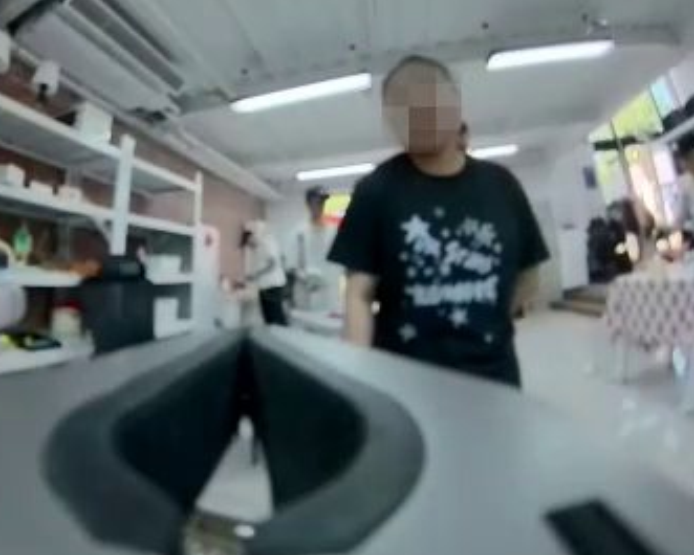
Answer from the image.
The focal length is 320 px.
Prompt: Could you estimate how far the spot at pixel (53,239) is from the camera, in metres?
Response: Somewhere near 1.65 metres.

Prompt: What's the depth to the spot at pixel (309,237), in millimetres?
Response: I'd say 2293 millimetres.

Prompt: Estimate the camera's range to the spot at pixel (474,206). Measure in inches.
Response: The spot at pixel (474,206) sits about 28 inches away.

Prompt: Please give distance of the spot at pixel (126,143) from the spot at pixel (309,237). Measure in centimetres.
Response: ~149 centimetres

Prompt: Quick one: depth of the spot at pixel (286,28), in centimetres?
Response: It's roughly 189 centimetres from the lens.

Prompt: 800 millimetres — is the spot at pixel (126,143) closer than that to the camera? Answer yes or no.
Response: no

